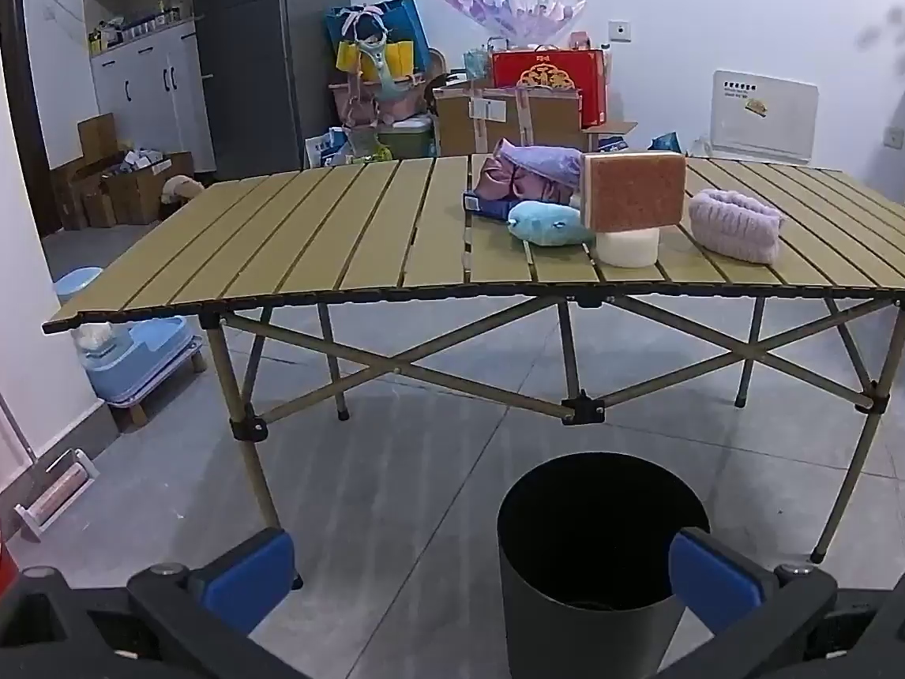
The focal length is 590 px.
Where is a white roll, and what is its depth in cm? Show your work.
Position in the image: (626, 247)
Edge pixels: (593, 253), (658, 247)
Size in pixels = sqrt((658 - 593)**2 + (253 - 247)**2) = 65 px
Actual size ~ 6.2 cm
Depth = focal length * actual size / size in pixels = 590 * 6.2 / 65 = 56.3 cm
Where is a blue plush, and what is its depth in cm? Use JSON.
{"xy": [548, 222], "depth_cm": 55.3}
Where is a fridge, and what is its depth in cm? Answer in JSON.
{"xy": [264, 19], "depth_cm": 195.9}
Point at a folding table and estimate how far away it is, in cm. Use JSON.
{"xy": [296, 241], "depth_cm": 64.6}
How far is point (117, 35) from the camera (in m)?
2.512
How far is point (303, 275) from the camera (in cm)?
55.7
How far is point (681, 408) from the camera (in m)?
1.177
